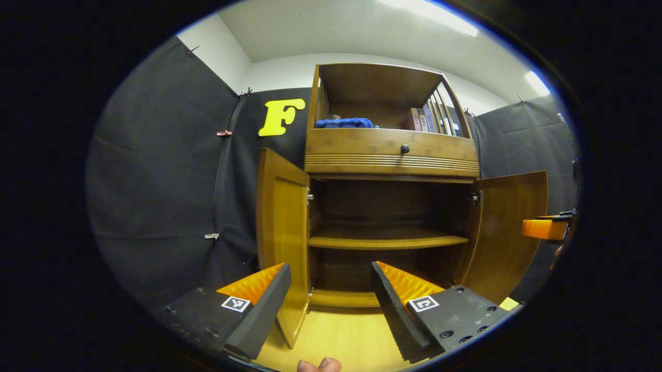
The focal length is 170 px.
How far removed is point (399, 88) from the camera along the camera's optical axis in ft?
2.154

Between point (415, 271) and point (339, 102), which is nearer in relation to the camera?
point (415, 271)

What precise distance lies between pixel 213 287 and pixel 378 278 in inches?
47.14

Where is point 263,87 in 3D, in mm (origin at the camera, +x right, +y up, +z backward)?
(-561, 973, -1062)

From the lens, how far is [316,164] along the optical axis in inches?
18.39

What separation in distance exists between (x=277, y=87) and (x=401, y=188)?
1245 millimetres

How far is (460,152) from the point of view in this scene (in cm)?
39.5

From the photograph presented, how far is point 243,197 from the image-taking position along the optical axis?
0.918 meters

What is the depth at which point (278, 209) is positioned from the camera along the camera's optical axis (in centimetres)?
23.0

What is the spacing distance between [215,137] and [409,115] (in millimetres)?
1145

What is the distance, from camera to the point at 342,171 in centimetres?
45.5

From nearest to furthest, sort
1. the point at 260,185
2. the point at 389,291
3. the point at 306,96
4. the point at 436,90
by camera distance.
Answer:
the point at 389,291, the point at 260,185, the point at 436,90, the point at 306,96

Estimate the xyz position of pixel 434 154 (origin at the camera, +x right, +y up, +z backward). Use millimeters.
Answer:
(312, 117, -414)

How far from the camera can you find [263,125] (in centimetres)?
95.2

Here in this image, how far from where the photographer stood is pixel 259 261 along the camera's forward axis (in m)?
0.174

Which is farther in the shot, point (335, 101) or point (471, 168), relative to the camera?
point (335, 101)

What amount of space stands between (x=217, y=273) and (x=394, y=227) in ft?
3.721

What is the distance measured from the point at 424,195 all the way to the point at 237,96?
1476mm

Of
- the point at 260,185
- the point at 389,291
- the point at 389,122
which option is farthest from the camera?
the point at 389,122

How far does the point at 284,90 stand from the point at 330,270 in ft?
4.592

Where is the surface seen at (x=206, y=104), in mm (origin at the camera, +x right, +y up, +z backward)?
(-748, 580, -656)

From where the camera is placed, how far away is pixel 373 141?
449mm

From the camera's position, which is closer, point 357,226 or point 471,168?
point 471,168
